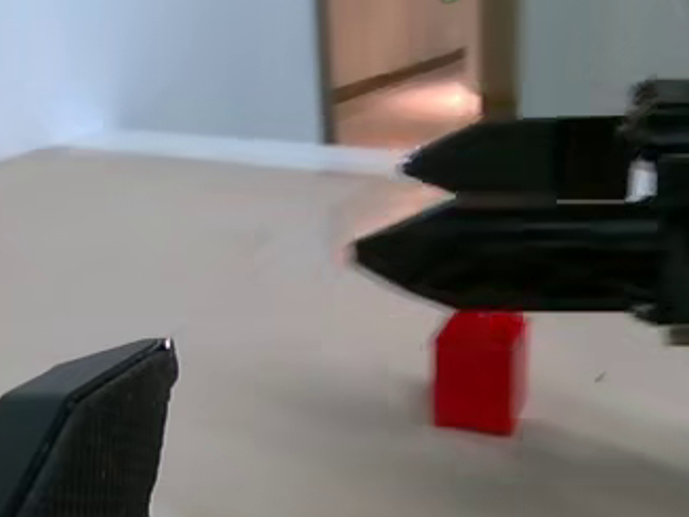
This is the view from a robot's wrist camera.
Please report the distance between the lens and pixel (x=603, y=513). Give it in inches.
Maybe 10 inches.
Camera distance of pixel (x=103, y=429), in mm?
Looks like 81 millimetres.
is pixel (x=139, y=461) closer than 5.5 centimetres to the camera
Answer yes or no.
no
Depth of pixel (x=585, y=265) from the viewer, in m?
I'd say 0.20 metres.
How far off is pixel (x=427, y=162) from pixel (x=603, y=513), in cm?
It's about 12 centimetres.
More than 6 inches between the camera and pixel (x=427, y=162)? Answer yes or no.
yes
